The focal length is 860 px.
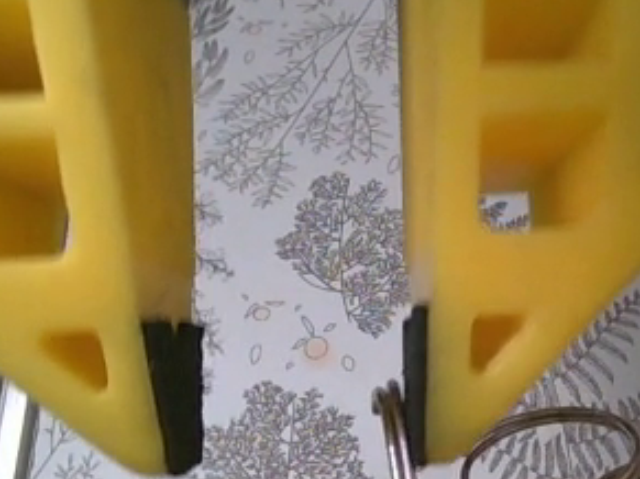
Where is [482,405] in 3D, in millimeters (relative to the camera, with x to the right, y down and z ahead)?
(15, 15, 76)

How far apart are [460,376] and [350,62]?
0.33 metres

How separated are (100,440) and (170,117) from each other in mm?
37

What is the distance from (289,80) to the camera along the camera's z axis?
15.36 inches

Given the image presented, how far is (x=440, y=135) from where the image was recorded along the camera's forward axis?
2.70 inches

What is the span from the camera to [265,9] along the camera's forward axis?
414 millimetres

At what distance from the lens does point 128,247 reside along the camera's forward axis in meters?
0.07

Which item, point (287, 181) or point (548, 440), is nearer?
point (548, 440)

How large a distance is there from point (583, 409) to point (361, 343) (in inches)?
3.41

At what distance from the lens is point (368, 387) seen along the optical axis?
0.31m

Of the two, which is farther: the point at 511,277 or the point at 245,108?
the point at 245,108

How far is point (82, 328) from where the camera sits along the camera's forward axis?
0.244ft

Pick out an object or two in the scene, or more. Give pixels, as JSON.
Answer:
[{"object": "keyring", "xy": [405, 475]}]

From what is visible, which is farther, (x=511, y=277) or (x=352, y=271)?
(x=352, y=271)

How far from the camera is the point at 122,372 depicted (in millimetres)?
75

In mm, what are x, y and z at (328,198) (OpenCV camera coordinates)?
(4, -16, 355)

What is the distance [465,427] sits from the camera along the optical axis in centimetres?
7.7

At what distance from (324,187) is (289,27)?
0.09 m
